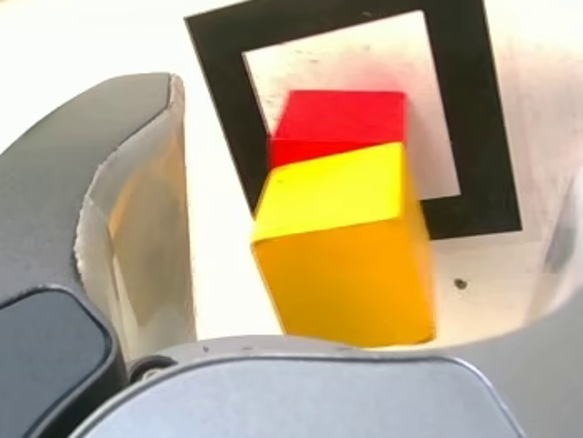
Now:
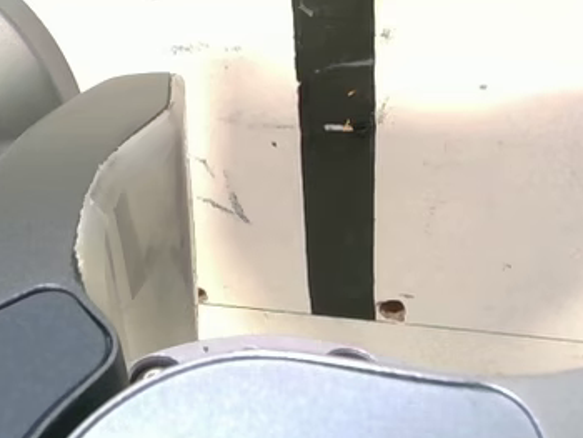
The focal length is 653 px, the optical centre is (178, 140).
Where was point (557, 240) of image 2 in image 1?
hidden
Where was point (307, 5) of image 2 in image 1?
out of view
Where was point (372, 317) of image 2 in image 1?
out of view
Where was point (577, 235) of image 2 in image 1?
hidden
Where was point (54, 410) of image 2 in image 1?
on the gripper
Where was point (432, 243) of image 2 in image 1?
out of view
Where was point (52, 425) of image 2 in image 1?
on the gripper
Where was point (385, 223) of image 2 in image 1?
out of view
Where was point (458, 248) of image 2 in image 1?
out of view
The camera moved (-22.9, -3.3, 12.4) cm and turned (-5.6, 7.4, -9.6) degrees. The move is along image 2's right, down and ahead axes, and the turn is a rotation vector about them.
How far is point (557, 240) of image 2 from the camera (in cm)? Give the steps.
Same point in image 1: hidden, so can't triangulate
Estimated depth ≈ 17.6 cm
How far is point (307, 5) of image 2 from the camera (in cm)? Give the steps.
Same point in image 1: out of view, so can't triangulate
Estimated depth ≈ 16.3 cm
